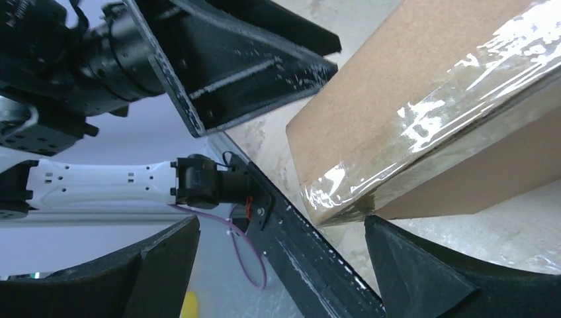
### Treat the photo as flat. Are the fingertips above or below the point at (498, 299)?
Above

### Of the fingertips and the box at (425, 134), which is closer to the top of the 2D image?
The box at (425, 134)

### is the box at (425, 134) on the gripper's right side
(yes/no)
Yes

